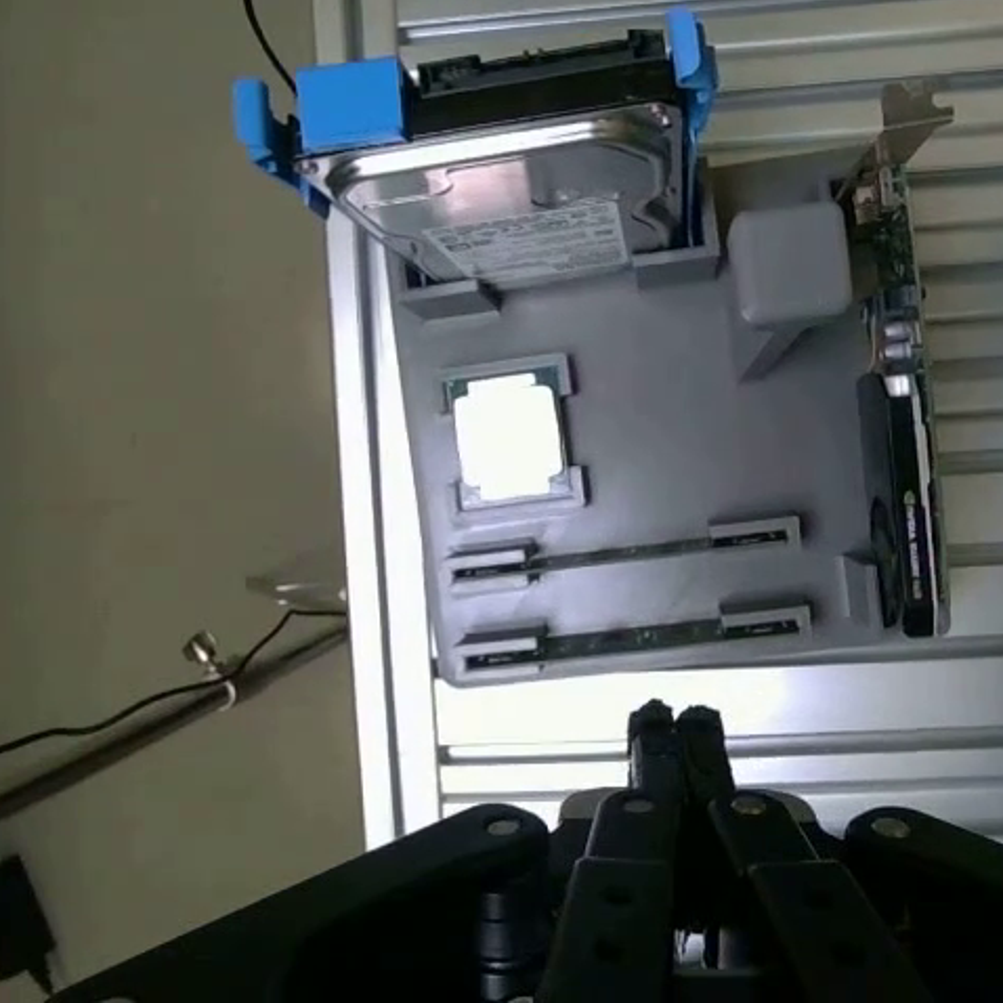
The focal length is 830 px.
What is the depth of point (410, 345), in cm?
35.6
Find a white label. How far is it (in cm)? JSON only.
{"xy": [575, 238], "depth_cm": 28.3}
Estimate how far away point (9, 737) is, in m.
1.34
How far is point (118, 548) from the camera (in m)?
1.30
